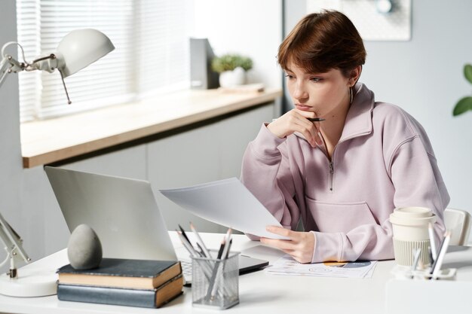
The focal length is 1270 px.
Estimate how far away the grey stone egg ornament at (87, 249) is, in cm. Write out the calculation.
Edges: (84, 223), (84, 270)
Physical size across the view ≈ 9.5 cm
Apparent size = 270 - 223 = 47 px
Distance from the camera = focal length × physical size / apparent size = 1270 × 9.5 / 47 = 256.7 cm
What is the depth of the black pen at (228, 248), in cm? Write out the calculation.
Edges: (232, 239), (225, 259)
Physical size across the view ≈ 4.2 cm
Apparent size = √((232 - 225)² + (259 - 239)²) = 21 px
Distance from the camera = focal length × physical size / apparent size = 1270 × 4.2 / 21 = 254.0 cm
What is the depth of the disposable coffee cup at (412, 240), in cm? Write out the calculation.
Edges: (410, 206), (410, 266)
Physical size across the view ≈ 12.7 cm
Apparent size = 266 - 206 = 60 px
Distance from the camera = focal length × physical size / apparent size = 1270 × 12.7 / 60 = 268.8 cm
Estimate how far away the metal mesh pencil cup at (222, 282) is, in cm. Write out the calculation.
Edges: (229, 252), (229, 308)
Physical size across the view ≈ 11.1 cm
Apparent size = 308 - 252 = 56 px
Distance from the camera = focal length × physical size / apparent size = 1270 × 11.1 / 56 = 251.7 cm
